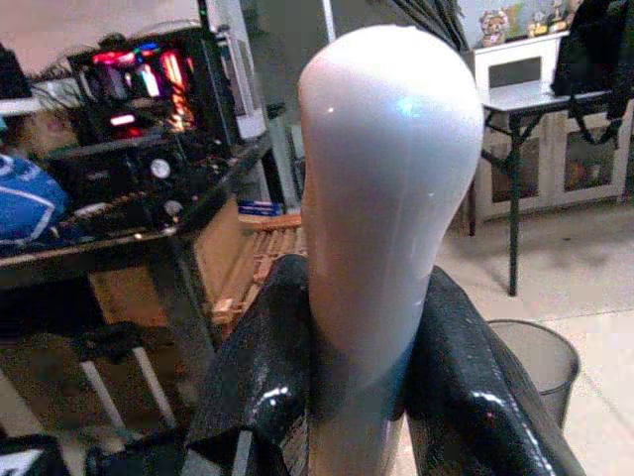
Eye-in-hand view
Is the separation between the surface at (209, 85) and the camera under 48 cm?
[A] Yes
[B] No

B

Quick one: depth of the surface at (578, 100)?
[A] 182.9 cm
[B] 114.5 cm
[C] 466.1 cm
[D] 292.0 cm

B

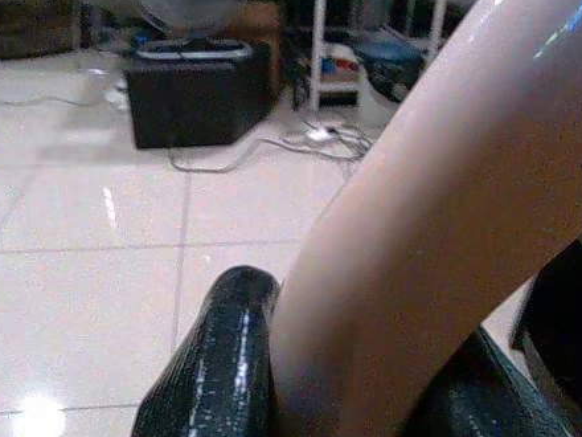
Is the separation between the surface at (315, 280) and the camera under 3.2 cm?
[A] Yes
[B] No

B

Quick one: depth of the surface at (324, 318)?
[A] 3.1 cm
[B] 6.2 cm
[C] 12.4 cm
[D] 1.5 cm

B

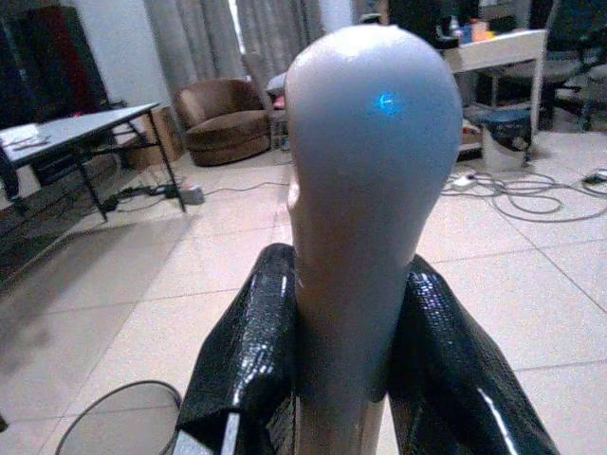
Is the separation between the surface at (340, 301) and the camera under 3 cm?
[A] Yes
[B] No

B

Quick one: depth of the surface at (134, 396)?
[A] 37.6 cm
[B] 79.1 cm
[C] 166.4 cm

B

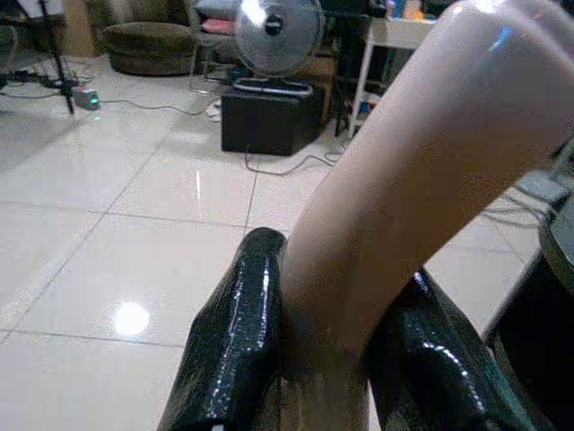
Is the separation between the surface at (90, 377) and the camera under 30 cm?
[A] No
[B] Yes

A

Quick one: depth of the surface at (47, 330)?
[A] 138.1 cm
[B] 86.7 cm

B

